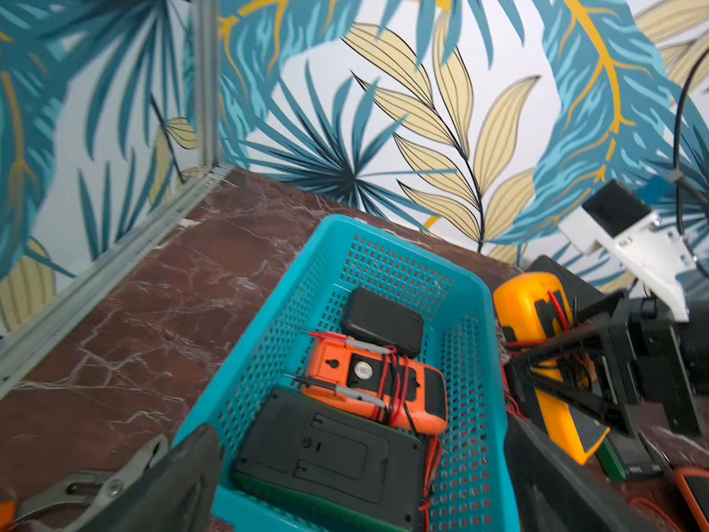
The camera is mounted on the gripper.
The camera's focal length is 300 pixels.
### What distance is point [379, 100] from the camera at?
In camera coordinates, point [379, 100] has a depth of 0.575 m.

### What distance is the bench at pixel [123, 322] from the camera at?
In camera coordinates, the bench at pixel [123, 322] has a depth of 0.358 m.

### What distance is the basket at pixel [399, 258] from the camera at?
In camera coordinates, the basket at pixel [399, 258] has a depth of 0.449 m.

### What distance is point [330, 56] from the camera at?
In camera coordinates, point [330, 56] has a depth of 0.540 m.

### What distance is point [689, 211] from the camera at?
In camera coordinates, point [689, 211] has a depth of 0.628 m.

